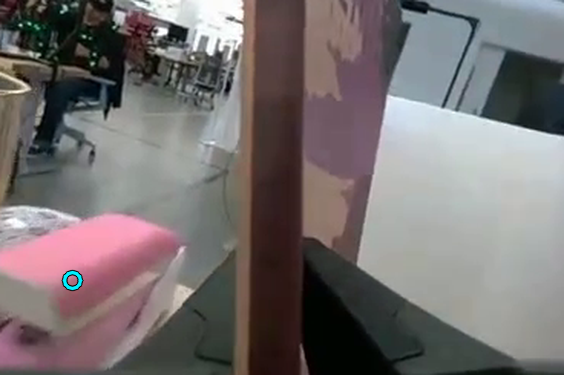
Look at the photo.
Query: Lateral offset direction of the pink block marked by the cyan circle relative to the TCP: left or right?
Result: left
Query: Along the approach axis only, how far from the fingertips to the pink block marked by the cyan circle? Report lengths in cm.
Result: about 3.1 centimetres
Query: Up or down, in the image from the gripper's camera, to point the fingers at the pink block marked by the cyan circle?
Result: down
